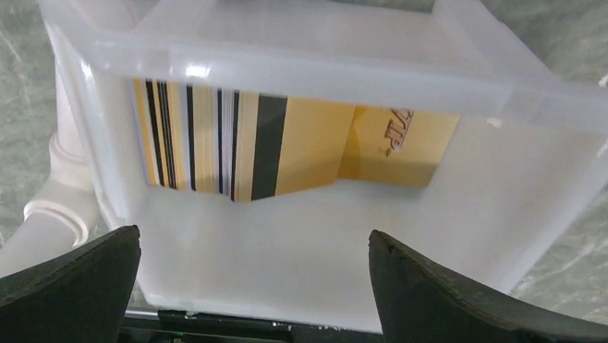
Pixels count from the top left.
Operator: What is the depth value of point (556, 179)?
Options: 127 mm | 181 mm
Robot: 127 mm
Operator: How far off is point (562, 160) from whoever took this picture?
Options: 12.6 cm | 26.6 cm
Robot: 12.6 cm
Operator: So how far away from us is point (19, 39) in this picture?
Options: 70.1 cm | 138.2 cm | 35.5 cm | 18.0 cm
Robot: 18.0 cm
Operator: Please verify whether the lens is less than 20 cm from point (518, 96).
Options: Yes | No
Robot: Yes
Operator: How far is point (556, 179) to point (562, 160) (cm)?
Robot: 0.6 cm.
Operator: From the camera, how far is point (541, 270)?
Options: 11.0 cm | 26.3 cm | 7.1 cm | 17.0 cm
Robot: 26.3 cm
